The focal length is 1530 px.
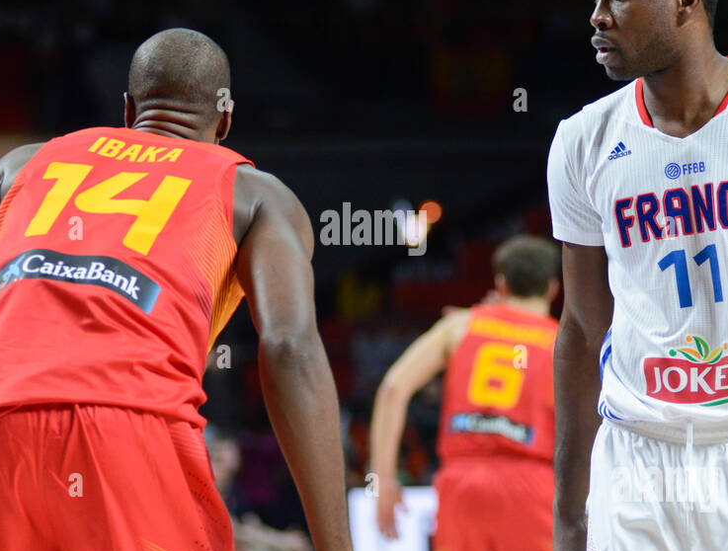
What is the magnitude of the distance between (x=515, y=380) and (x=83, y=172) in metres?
3.54

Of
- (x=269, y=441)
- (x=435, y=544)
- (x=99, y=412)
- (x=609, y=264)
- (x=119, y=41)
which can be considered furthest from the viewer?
(x=119, y=41)

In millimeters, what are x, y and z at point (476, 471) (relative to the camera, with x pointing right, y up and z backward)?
(467, -813, -6325)

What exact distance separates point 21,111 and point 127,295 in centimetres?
1264

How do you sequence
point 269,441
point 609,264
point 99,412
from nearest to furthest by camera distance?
point 99,412 → point 609,264 → point 269,441

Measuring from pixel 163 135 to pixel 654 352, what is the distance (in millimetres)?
1102

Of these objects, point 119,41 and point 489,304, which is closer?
point 489,304

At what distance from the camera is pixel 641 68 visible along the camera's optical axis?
10.3 ft

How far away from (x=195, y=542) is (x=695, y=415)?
1007mm

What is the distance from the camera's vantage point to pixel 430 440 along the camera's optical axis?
11.9m

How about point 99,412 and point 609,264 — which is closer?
point 99,412

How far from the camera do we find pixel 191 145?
10.2 feet

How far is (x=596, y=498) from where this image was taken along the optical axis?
314 centimetres

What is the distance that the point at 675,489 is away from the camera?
3.00m

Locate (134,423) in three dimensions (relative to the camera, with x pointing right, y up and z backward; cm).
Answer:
(-41, -27, -275)

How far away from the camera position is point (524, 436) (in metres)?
6.27

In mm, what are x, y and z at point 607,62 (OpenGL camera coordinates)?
(503, 439, -3144)

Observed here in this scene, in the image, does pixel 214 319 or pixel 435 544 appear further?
pixel 435 544

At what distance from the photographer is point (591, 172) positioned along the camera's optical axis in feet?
10.7

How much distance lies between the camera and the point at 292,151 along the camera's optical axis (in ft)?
50.6

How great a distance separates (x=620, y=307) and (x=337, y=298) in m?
12.6

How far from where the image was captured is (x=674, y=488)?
301 cm

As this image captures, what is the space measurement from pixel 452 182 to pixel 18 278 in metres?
13.5
